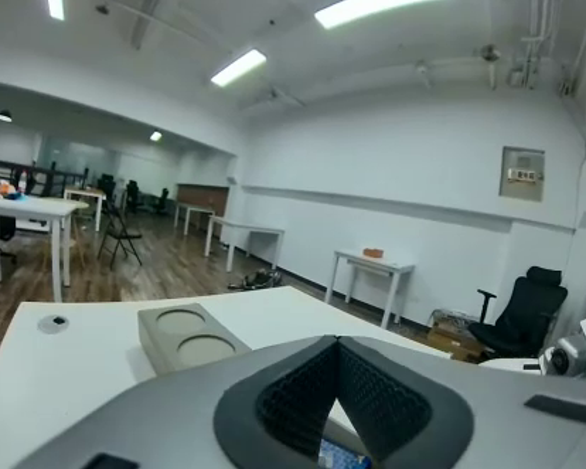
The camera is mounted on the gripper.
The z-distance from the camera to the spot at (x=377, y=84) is 2.47 metres.
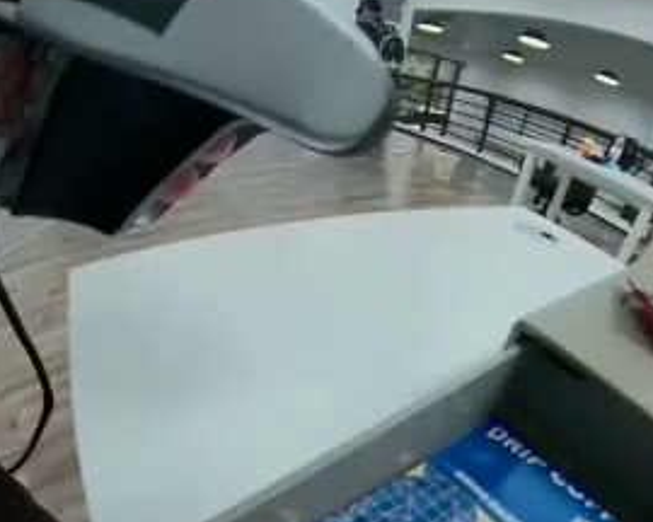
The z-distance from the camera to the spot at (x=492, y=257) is 0.36 metres.
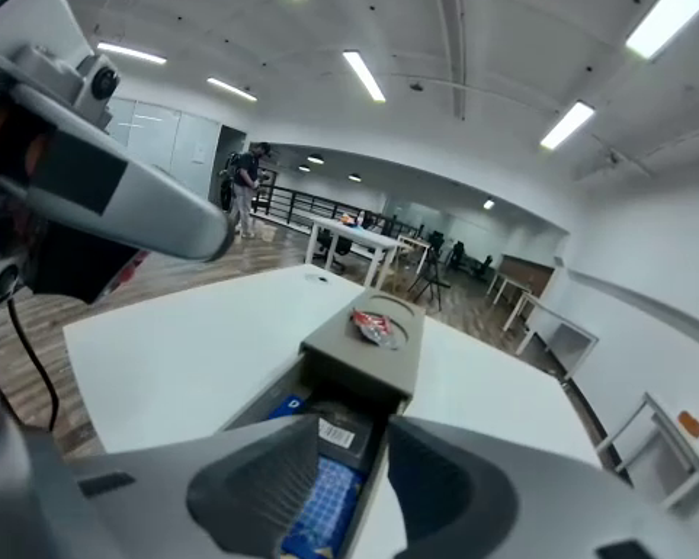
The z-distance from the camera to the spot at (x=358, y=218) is 2.49 metres.
